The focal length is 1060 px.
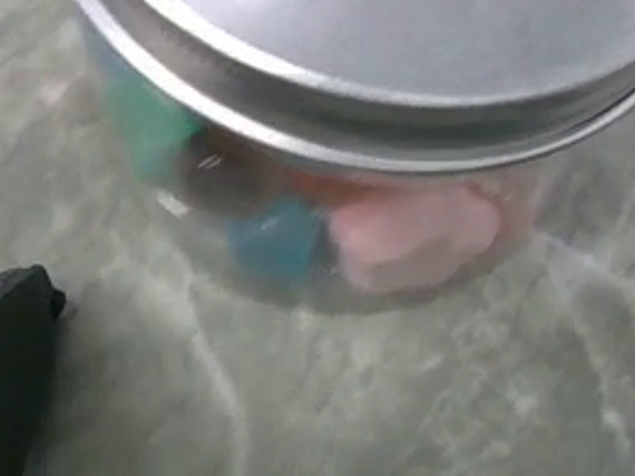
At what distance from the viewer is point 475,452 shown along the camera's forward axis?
15.6 cm

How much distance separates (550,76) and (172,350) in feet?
0.251

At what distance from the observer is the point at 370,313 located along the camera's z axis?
16.4 centimetres

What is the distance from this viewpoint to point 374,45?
10.6 cm

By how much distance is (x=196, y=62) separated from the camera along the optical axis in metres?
0.108

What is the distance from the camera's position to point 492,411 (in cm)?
15.9

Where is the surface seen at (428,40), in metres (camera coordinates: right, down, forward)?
(0.012, -0.020, 0.107)

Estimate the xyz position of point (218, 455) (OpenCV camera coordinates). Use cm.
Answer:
(-1.4, 3.1, 15.3)

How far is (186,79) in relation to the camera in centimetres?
11.0

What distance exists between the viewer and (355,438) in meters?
0.156

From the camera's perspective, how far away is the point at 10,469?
0.139 metres

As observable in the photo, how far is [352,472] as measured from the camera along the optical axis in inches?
6.06

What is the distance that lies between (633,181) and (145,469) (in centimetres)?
9.2

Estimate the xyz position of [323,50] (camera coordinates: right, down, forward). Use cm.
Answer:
(0.1, -1.9, 10.5)

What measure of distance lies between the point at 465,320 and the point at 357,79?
0.226 feet
